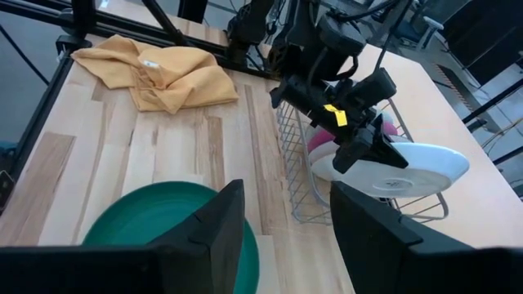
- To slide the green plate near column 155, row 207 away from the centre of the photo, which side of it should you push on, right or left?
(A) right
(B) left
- A
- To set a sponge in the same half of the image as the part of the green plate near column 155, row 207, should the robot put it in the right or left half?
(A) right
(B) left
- B
